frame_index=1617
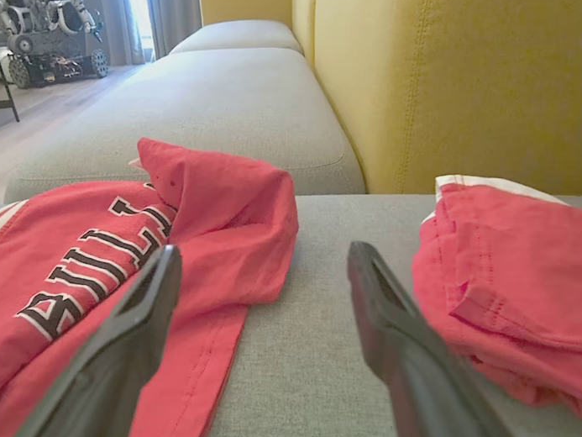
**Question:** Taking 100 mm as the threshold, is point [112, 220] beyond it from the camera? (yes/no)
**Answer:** Yes.

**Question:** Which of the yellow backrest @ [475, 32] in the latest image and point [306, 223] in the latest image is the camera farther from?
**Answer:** Comparing how far the yellow backrest @ [475, 32] in the latest image and point [306, 223] in the latest image are from the camera, the farther is the yellow backrest @ [475, 32] in the latest image.

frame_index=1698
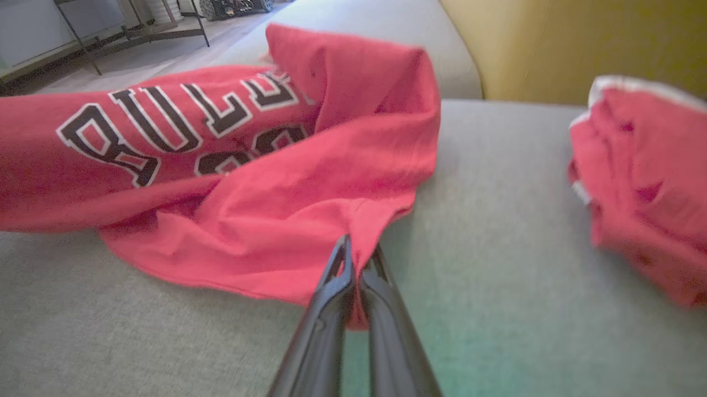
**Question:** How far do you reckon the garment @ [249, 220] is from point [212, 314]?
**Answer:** The distance from the garment @ [249, 220] to point [212, 314] is 51 mm.

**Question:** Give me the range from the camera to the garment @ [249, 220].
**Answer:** The garment @ [249, 220] sits 137 mm from the camera.

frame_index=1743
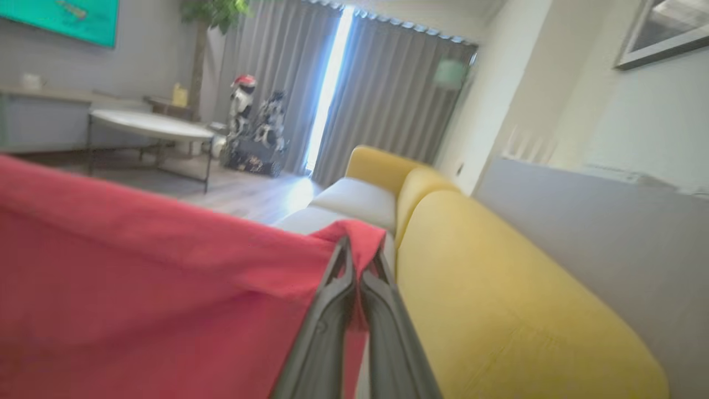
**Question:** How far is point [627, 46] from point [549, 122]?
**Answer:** The vector from point [627, 46] to point [549, 122] has a length of 442 mm.

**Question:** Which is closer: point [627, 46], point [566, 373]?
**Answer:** Of point [627, 46] and point [566, 373], the one in front from the camera's view is point [566, 373].

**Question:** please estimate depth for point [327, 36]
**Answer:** In this image, the depth of point [327, 36] is roughly 3229 mm.

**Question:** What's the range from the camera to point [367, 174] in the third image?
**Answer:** In camera coordinates, point [367, 174] in the third image has a depth of 2764 mm.

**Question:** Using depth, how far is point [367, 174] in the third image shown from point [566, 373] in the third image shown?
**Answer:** The actual distance between point [367, 174] in the third image shown and point [566, 373] in the third image shown is close to 2520 mm.

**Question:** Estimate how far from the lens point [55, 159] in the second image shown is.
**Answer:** Point [55, 159] in the second image shown sits 139 mm from the camera.

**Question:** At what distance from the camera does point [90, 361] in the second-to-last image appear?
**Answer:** The camera is separated from point [90, 361] in the second-to-last image by 125 mm.

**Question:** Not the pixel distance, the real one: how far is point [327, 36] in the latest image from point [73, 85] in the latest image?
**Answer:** The 3D distance between point [327, 36] in the latest image and point [73, 85] in the latest image comes to 2506 mm.

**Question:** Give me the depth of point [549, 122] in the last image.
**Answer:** In camera coordinates, point [549, 122] in the last image has a depth of 1424 mm.

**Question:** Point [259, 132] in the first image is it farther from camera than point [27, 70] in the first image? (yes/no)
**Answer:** No.

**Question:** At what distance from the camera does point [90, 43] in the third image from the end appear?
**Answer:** Seen from the camera, point [90, 43] in the third image from the end lies at a depth of 3018 mm.

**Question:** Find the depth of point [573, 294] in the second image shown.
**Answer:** Point [573, 294] in the second image shown appears at a camera distance of 132 mm.

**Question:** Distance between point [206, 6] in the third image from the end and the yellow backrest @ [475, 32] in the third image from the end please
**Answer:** A string stretched from point [206, 6] in the third image from the end to the yellow backrest @ [475, 32] in the third image from the end would measure 2622 mm.

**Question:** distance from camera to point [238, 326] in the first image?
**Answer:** The distance from the camera to point [238, 326] in the first image is 238 mm.

